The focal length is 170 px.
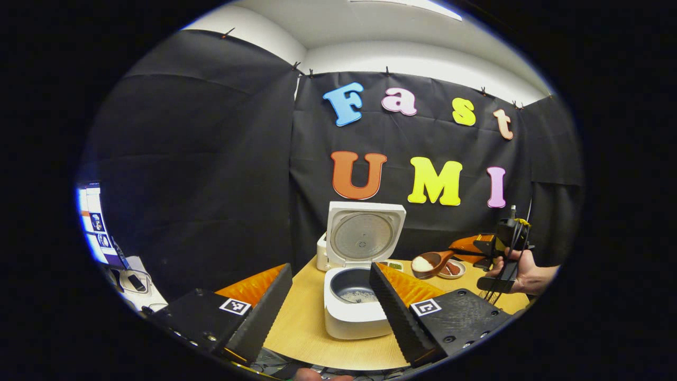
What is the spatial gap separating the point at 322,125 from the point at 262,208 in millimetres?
626

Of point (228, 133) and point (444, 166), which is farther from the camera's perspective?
point (444, 166)

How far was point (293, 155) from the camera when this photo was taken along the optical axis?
92.7 centimetres

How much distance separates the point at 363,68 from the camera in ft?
2.76

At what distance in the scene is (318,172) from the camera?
935 mm

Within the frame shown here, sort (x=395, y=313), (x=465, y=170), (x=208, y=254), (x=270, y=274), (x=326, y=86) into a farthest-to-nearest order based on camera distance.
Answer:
(x=326, y=86) > (x=465, y=170) > (x=208, y=254) > (x=270, y=274) > (x=395, y=313)

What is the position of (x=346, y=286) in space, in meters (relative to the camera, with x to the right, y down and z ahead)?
(0.028, 0.355, 0.482)

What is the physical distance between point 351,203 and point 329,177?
518 millimetres

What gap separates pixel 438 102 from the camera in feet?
2.51

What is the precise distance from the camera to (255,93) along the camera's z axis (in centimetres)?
62.3

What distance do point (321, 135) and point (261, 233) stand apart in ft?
2.29

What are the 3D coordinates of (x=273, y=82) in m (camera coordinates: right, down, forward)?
(-0.357, -0.687, 0.695)

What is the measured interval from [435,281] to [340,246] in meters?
0.47

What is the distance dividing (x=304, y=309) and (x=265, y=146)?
0.81 metres

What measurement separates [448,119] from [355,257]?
3.248ft

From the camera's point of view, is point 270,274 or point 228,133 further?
point 228,133

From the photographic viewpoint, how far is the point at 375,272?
128 millimetres

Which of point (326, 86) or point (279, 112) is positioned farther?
point (326, 86)

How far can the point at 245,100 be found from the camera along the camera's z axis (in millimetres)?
585

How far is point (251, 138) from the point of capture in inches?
26.69

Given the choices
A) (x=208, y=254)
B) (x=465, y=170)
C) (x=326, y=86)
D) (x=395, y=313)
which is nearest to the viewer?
(x=395, y=313)

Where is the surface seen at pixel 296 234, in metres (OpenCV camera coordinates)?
(-0.254, 0.290, 0.985)

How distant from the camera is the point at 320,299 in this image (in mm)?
455
